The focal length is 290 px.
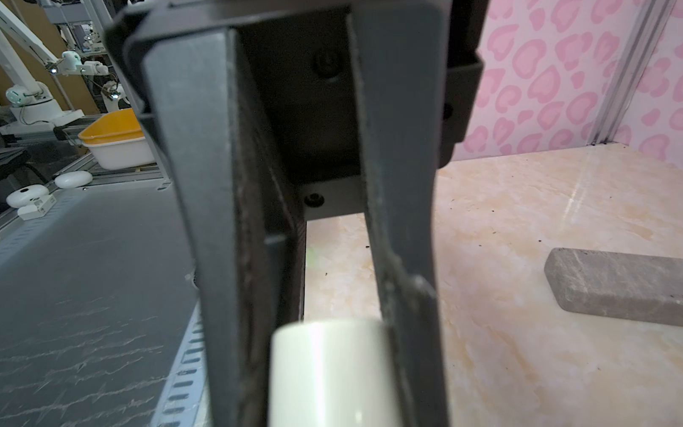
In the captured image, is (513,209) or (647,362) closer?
(647,362)

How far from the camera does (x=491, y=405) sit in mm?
245

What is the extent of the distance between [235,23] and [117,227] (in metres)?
0.58

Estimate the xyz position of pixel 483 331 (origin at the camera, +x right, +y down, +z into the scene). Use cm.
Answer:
(15.0, 11.7, 29.9)

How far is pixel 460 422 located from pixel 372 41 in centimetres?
28.2

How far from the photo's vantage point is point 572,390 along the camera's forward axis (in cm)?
24.7

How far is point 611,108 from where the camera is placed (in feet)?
2.10

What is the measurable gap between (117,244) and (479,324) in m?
0.54

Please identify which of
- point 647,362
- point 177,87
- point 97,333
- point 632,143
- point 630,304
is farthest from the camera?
point 632,143

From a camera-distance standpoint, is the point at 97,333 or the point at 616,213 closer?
the point at 97,333

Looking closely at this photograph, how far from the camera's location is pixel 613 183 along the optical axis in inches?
19.49

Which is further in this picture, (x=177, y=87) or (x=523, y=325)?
(x=523, y=325)

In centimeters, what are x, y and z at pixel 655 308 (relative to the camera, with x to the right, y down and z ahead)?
(31.4, 8.8, 27.5)

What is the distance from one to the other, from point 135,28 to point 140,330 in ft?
1.17

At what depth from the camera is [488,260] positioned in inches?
14.76

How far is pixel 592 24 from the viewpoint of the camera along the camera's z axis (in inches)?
22.27

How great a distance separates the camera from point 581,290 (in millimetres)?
287

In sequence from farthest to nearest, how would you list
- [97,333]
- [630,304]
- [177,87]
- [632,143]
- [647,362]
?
[632,143] > [97,333] > [630,304] > [647,362] > [177,87]

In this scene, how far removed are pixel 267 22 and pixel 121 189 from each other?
0.71m

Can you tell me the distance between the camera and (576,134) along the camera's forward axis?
0.69m

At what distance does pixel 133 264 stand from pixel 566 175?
75.0 centimetres

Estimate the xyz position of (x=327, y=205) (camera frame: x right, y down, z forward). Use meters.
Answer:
(-0.005, -0.003, 0.108)

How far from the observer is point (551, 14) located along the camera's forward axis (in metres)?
0.55
